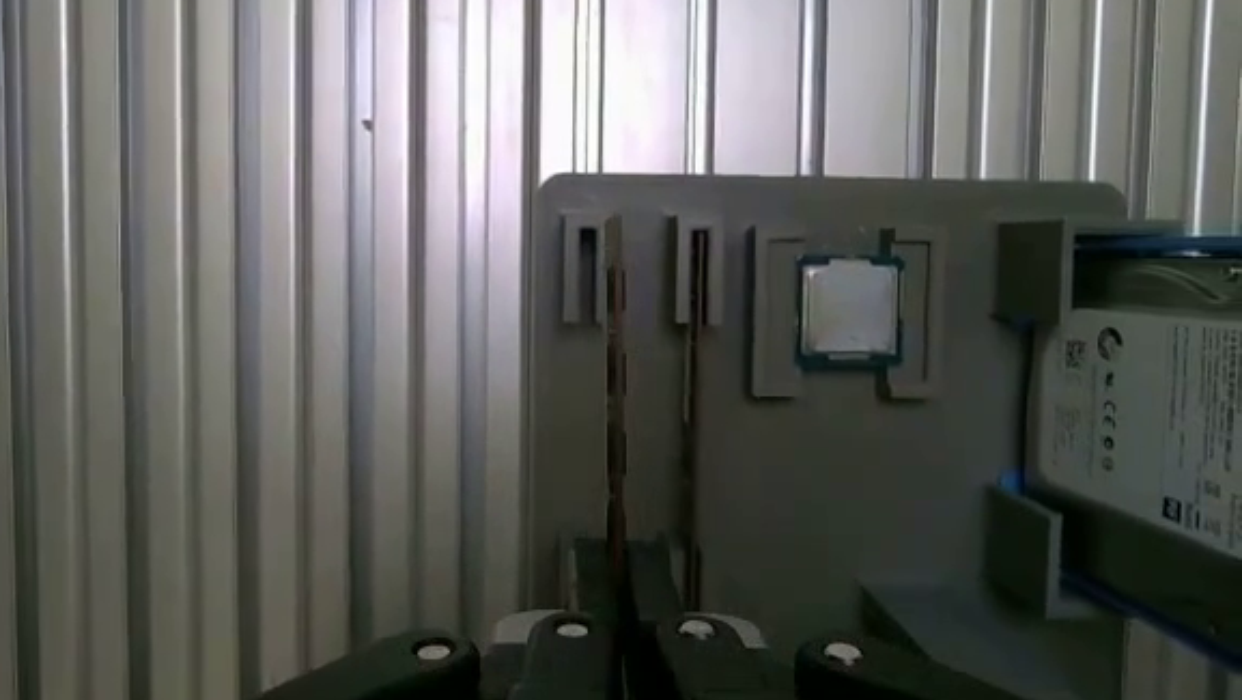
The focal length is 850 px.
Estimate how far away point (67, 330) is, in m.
0.297
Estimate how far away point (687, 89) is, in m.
0.296
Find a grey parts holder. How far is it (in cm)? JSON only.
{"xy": [842, 477], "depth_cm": 29.7}
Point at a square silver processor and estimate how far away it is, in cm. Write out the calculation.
Position in the image: (847, 291)
Edge pixels: (849, 259), (849, 360)
Apparent size = 360 - 259 = 101 px
Physical size ≈ 3.4 cm
Depth = focal length * physical size / apparent size = 850 * 3.4 / 101 = 28.6 cm
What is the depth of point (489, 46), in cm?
29.4
